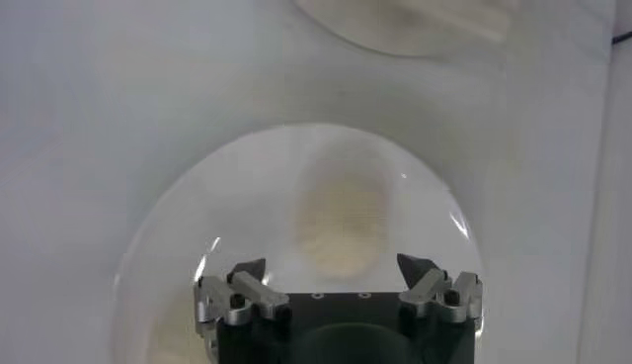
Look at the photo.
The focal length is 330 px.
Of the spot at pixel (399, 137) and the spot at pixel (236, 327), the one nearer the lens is the spot at pixel (236, 327).
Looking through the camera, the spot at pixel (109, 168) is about 244 mm away.
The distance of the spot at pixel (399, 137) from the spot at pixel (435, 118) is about 45 mm.
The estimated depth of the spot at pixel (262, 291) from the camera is 159 mm.
